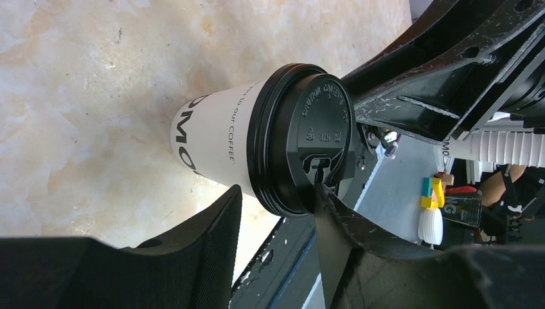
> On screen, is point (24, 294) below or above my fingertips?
Below.
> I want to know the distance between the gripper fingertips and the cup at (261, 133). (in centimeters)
3.6 cm.
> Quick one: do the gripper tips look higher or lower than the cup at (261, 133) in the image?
Lower.
